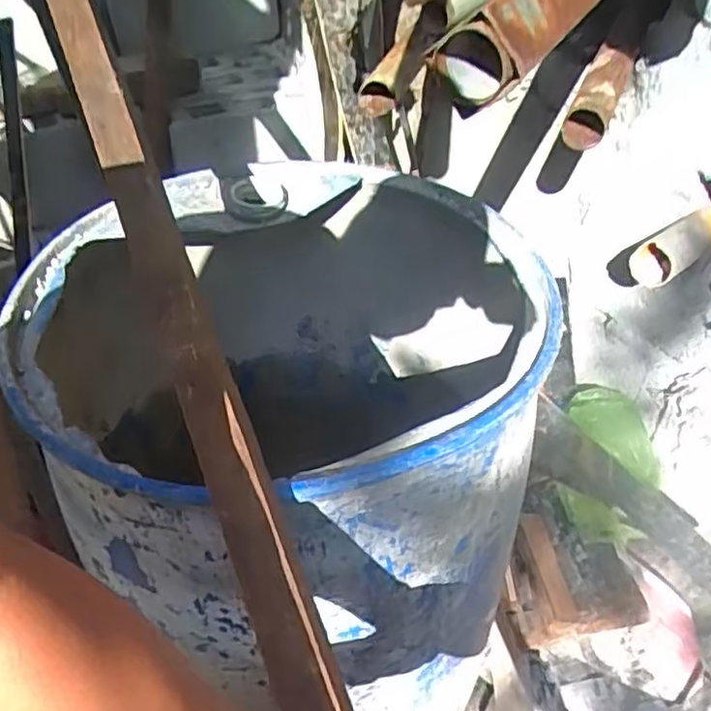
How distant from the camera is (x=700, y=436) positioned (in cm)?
102.9

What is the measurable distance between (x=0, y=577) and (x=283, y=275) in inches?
32.29

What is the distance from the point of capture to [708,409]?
3.291ft

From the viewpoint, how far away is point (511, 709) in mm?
1053

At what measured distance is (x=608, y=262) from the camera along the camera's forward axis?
1.078 m

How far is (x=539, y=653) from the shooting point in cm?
105.2

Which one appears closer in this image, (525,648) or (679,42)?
(679,42)

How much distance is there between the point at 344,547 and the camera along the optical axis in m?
0.571

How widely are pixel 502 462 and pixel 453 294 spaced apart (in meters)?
0.348

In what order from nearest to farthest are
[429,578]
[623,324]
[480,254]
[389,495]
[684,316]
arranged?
[389,495] → [429,578] → [480,254] → [684,316] → [623,324]

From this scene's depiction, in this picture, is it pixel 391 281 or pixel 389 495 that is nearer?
pixel 389 495

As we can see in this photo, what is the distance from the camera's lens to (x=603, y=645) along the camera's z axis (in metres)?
1.047

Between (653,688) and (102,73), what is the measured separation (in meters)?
1.096

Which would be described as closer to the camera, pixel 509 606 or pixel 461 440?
pixel 461 440

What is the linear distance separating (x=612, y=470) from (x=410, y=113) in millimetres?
760

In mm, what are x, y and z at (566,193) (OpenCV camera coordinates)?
(334, -255, 1092)

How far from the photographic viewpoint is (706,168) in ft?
2.949

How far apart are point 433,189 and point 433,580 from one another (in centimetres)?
48.7

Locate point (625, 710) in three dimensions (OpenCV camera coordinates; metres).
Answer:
(0.406, 0.535, 1.018)

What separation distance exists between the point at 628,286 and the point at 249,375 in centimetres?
63.6

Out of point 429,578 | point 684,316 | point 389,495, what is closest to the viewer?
point 389,495

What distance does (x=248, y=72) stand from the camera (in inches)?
68.15

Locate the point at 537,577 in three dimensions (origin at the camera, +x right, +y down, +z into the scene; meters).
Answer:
(0.285, 0.348, 1.065)
